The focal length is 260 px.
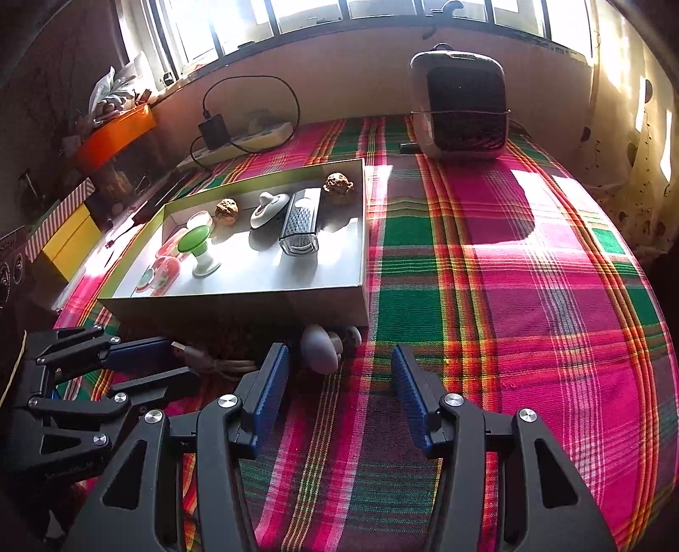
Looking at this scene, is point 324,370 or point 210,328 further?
point 210,328

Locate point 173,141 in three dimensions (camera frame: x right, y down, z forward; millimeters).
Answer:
(-433, -378, 509)

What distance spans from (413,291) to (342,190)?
0.105m

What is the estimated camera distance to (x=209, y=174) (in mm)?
394

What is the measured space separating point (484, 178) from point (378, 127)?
0.237m

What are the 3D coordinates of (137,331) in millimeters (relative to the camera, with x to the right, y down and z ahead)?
(-177, 42, 179)

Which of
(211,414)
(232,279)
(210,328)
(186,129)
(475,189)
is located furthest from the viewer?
(186,129)

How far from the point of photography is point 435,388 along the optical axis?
84mm

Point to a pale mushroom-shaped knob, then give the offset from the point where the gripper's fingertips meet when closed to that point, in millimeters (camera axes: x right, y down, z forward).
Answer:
(321,348), offset (-9, -7, -12)

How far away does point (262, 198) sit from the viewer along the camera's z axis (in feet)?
0.700

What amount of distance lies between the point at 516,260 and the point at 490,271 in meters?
0.026

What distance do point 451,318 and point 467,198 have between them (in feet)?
0.433

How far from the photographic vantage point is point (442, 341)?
0.426ft

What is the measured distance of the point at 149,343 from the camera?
0.130 m

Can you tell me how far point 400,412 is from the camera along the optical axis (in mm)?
112

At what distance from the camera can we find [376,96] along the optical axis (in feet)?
1.352

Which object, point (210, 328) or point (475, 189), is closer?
point (210, 328)

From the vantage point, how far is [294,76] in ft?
1.292

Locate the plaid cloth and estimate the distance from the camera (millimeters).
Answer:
[488,276], 150 millimeters

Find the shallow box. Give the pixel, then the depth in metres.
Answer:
(238, 299), 0.134 metres
